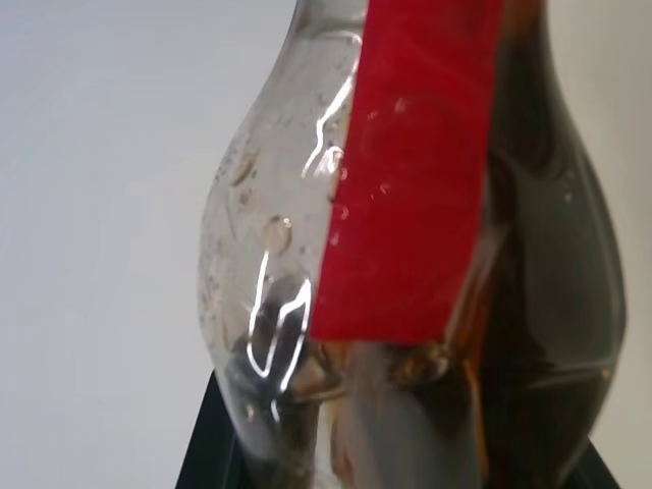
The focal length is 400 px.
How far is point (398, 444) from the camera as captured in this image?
0.198 ft

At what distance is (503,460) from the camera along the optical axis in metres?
0.059

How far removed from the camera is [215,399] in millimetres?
67

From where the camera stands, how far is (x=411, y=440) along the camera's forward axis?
6.0cm
